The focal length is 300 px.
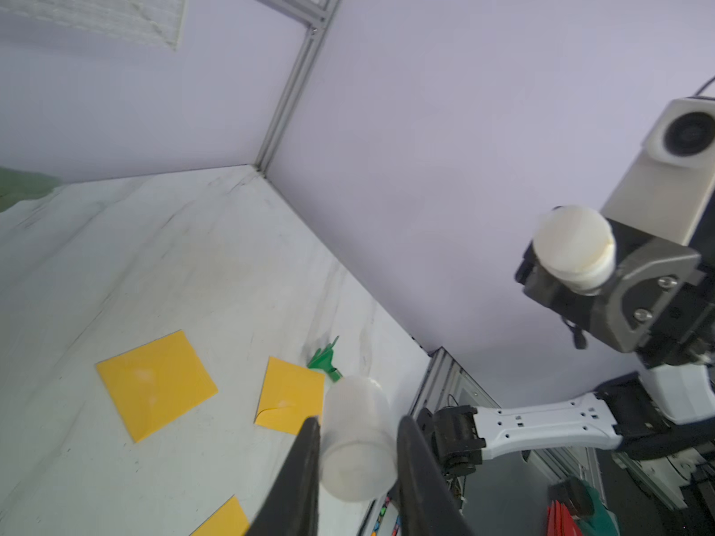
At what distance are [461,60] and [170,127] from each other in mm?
600

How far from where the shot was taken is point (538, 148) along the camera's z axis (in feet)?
1.922

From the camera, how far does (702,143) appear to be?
17.0 centimetres

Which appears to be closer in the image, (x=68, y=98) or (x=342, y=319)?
(x=68, y=98)

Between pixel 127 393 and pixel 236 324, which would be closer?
pixel 127 393

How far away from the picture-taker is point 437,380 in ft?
2.450

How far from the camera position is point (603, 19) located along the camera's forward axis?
488mm

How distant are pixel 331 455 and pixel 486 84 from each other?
0.694 m

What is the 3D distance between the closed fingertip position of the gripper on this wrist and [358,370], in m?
0.555

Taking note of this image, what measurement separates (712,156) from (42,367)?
2.077ft

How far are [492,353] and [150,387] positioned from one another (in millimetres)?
720

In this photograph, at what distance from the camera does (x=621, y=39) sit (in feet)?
1.592

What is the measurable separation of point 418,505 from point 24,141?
67.8 cm

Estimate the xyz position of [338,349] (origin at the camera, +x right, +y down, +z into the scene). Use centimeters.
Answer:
(-3.8, 15.9, 63.3)

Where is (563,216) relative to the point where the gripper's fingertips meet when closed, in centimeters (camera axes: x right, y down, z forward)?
(8.8, -7.0, 3.3)

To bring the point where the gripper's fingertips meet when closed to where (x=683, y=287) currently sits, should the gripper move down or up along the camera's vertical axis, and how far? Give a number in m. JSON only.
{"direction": "up", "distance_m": 0.037}

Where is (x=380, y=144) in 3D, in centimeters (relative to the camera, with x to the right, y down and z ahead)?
(5.8, -28.4, 73.7)

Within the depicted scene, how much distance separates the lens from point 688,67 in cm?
46.1

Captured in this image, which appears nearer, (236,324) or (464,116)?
(236,324)

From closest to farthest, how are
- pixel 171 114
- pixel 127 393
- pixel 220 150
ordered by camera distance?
pixel 127 393 → pixel 171 114 → pixel 220 150

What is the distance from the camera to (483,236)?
0.687m

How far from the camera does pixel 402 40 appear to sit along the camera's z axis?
64.2cm

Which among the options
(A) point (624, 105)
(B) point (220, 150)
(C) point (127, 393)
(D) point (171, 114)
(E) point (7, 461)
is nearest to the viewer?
(E) point (7, 461)

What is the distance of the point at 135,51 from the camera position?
0.474 metres

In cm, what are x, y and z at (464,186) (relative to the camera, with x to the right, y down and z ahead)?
(24.1, -17.3, 67.4)

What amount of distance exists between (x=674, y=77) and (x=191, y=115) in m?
0.867

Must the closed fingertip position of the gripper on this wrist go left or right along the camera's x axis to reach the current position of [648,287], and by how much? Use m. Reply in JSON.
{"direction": "right", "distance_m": 0.170}
